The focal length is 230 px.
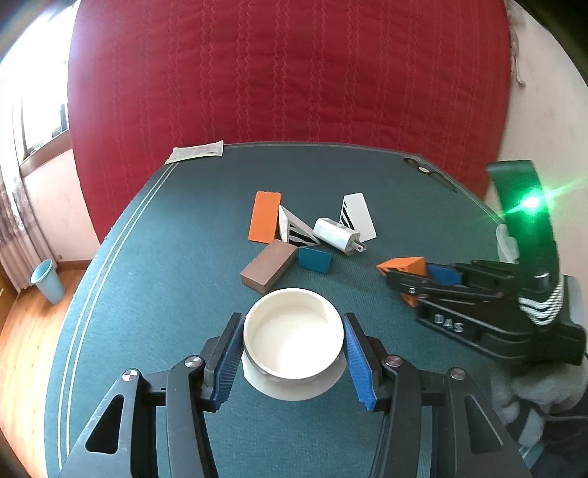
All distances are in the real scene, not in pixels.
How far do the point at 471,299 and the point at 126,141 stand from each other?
819 millimetres

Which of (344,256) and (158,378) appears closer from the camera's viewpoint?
(158,378)

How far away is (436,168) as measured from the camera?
1.800 feet

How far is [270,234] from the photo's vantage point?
249 millimetres

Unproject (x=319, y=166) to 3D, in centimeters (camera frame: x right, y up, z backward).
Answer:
(4.9, 18.9, -43.9)

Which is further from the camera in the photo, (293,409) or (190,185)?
(190,185)

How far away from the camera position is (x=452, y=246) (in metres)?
0.272

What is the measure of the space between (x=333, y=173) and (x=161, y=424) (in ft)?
1.487

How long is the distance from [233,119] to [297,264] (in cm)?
51.5

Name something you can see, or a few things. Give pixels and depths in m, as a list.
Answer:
- paper slip (194, 152): 0.484 m
- white round cup (294, 332): 0.114 m

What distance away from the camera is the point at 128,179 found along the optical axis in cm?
55.4

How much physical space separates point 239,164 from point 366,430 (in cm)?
47.5

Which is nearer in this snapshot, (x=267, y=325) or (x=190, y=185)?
(x=267, y=325)

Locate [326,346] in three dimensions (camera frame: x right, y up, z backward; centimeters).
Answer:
(1.5, -4.4, -10.8)

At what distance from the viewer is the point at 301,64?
1.457 ft

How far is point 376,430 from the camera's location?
4.54 inches

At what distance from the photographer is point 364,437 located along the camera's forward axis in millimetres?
112

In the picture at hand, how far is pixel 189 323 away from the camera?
6.76 inches
